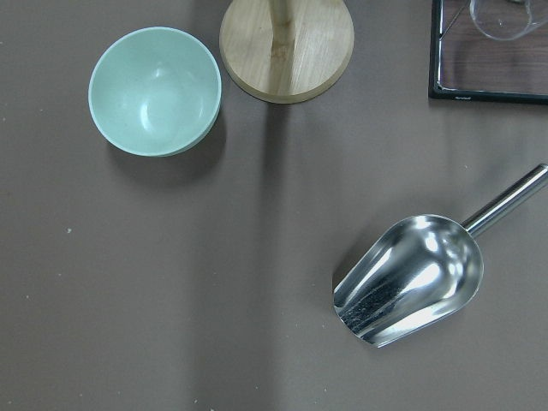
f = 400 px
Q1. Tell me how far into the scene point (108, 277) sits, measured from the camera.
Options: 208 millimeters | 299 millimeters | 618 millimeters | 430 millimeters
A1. 430 millimeters

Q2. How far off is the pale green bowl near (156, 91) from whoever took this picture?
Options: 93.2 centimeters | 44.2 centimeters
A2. 44.2 centimeters

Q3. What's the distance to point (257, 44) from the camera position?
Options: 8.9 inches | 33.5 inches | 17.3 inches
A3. 17.3 inches

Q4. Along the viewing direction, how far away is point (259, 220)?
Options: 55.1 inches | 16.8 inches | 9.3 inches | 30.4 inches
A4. 16.8 inches

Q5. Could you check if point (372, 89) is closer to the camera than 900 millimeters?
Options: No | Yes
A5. Yes

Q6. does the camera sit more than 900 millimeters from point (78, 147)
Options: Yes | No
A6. No

